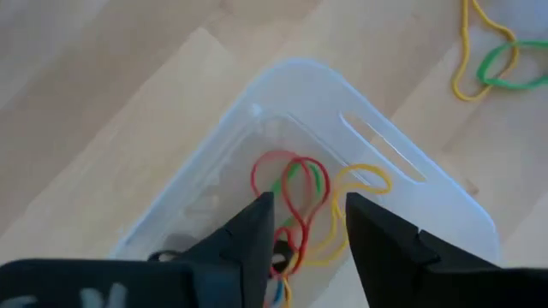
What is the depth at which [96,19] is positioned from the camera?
175 mm

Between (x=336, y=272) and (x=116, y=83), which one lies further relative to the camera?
(x=336, y=272)

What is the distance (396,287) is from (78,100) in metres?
0.203

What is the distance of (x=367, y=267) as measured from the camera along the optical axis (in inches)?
3.30

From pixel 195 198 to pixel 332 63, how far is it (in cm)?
13.6

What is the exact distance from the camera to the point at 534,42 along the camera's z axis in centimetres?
22.1

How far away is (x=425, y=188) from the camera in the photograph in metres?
0.214

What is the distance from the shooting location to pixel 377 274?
0.078 meters

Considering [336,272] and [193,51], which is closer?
[193,51]

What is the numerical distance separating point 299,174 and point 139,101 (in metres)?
0.118

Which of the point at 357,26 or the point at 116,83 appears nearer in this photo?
the point at 116,83

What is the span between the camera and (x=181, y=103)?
18.5 cm

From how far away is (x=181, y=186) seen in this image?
187 millimetres

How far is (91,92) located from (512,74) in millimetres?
313

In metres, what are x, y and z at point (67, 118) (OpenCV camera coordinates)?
(-0.134, -0.025, 0.176)

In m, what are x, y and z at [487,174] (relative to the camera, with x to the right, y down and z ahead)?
(0.170, 0.014, 0.221)

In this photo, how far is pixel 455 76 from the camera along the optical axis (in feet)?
0.696

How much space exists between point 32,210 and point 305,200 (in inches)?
7.02

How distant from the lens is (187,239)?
0.190m

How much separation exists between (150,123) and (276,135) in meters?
0.085

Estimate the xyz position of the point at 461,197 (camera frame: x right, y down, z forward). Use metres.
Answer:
(0.148, 0.032, 0.219)
